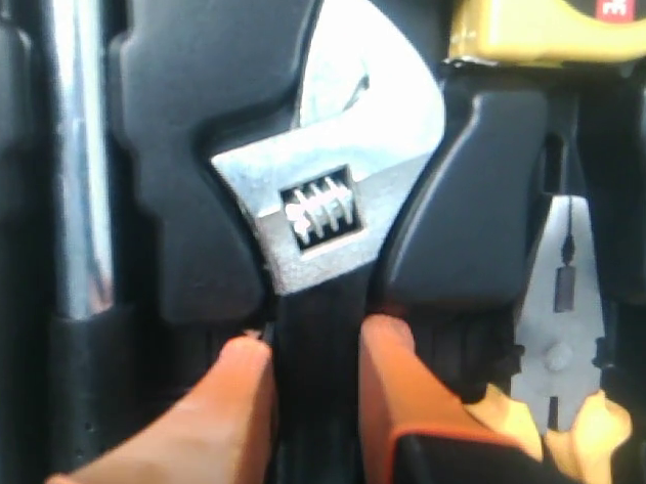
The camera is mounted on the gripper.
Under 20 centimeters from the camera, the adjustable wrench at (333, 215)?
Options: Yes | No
Yes
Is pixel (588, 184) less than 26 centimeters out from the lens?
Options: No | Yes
Yes
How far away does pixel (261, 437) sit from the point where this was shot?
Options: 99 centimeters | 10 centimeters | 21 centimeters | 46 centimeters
10 centimeters
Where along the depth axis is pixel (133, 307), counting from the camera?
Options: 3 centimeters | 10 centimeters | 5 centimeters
10 centimeters
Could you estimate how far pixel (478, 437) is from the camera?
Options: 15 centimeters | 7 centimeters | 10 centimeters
7 centimeters
